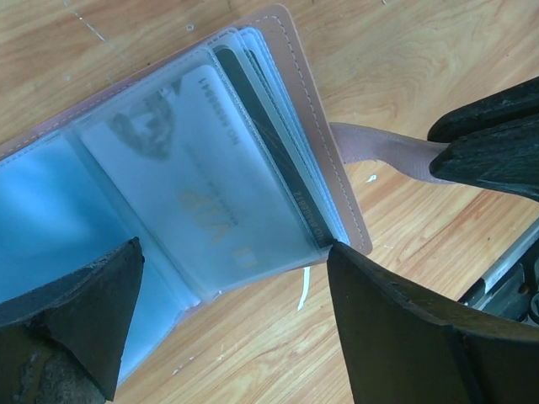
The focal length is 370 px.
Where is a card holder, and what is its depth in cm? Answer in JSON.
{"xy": [188, 163], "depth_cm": 12.9}
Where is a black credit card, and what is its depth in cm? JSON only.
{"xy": [227, 58], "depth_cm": 11.2}
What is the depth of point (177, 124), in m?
0.122
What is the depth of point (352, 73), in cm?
19.1
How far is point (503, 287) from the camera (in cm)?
30.9
